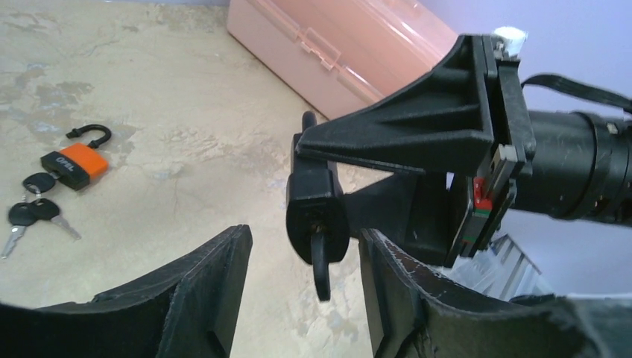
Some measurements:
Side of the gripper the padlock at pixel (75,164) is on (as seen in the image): left
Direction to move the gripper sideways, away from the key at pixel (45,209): right.
